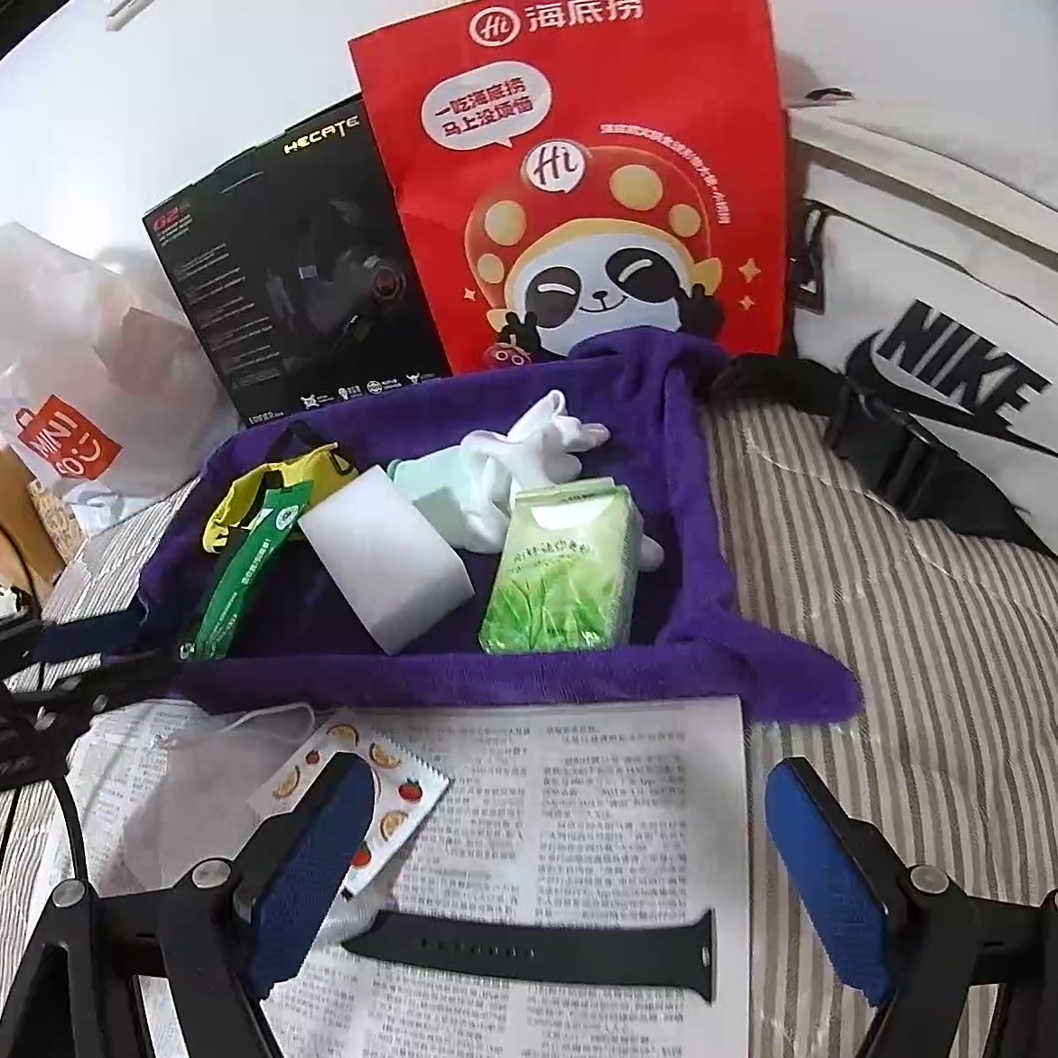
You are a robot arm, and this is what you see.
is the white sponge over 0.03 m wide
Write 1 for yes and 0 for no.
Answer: 1
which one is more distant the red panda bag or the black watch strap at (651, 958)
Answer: the red panda bag
